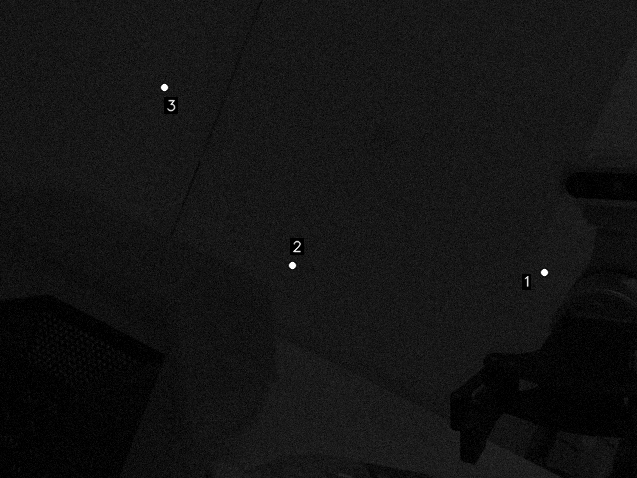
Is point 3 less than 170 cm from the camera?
Yes
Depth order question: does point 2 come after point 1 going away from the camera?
No
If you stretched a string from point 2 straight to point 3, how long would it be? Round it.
25 cm
